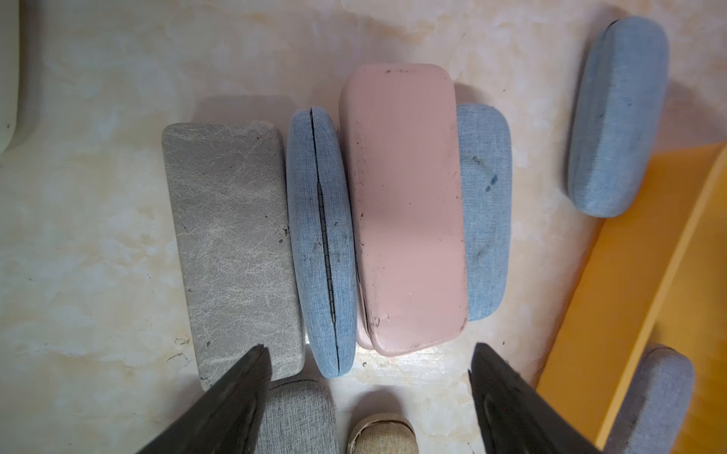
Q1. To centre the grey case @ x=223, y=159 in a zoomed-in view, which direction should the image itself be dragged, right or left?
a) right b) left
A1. a)

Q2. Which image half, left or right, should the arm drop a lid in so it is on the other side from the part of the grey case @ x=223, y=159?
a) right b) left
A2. a)

